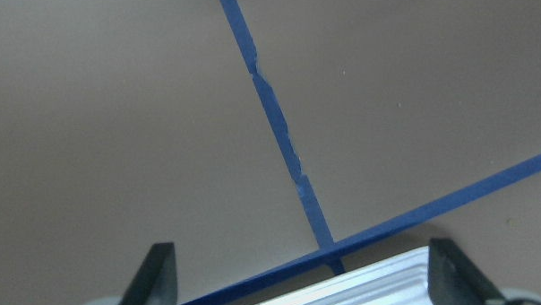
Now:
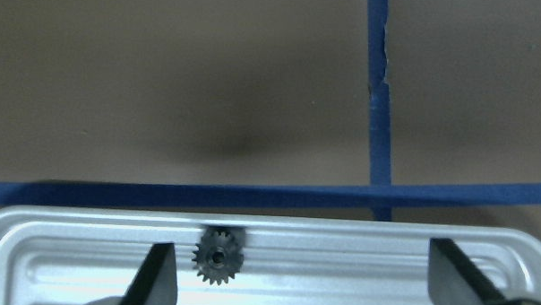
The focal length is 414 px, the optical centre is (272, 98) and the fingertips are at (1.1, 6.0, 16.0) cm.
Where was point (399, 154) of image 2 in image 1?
[331, 219]
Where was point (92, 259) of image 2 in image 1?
out of view
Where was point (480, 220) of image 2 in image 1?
[405, 241]
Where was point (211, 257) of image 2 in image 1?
out of view
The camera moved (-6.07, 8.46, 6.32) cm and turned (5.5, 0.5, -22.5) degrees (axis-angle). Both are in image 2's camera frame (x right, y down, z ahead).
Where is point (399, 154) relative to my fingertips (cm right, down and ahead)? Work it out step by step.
Same point in image 1: (331, 219)
Lens distortion: small
Without the rotation = (331, 219) rotated by (-5.5, -0.5, 22.5) degrees = (269, 276)
Shift in x = 269 - 399 = -130 px
Pixels from centre = 269 - 272 = -3 px
Depth = (focal length × move right - pixels from centre × move ahead) / shift = (414 × (-6.07) - (-3) × 6.32) / (-130) = (-2512.98 - (-18.96)) / (-130) = -2494.02 / (-130) = 19.2 cm
Right of the camera = (x - centre x) × depth / focal length = (399 - 272) × 19.2 / 414 = 5.9 cm
Down from the camera = (y - centre y) × depth / focal length = (154 - 98) × 19.2 / 414 = 2.6 cm
From the fingertips = (right, down, depth) - fingertips = (5.9, 2.6, 19.2) - (1.1, 6.0, 16.0) = (4.8, -3.4, 3.2) cm
If I closed now, would that point be between the fingertips? no
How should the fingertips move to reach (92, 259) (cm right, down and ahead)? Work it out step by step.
Same point in image 1: out of view, so can't triangulate
Depth ≈ 18.2 cm
Right of the camera = (x - centre x) × depth / focal length = (92 - 272) × 18.2 / 414 = -7.9 cm
Down from the camera = (y - centre y) × depth / focal length = (259 - 98) × 18.2 / 414 = 7.1 cm
From the fingertips = (right, down, depth) - fingertips = (-7.9, 7.1, 18.2) - (1.1, 6.0, 16.0) = (-9.0, 1.1, 2.2) cm
If I closed now, would that point be between the fingertips? no
